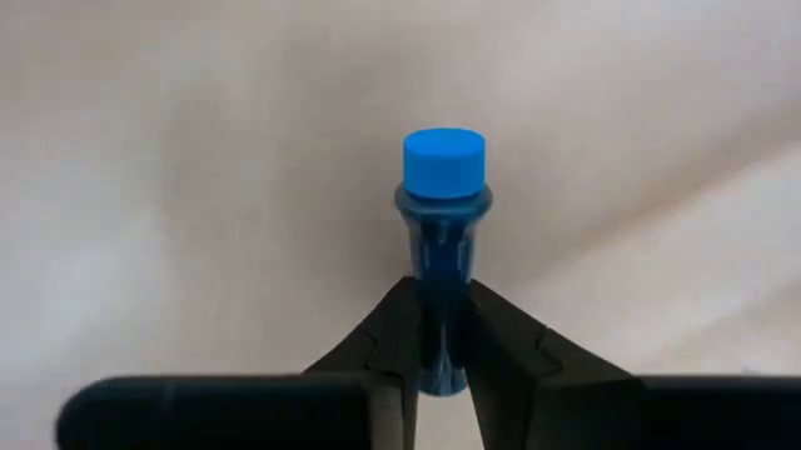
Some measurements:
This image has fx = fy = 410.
Find the distance between the blue bottle at <443, 194> and the camera. Round it. Tell me briefly. Around 8 cm.
Need depth of the blue cap at <443, 150> from the camera. Round it. Tell me briefly. It's about 8 cm away.
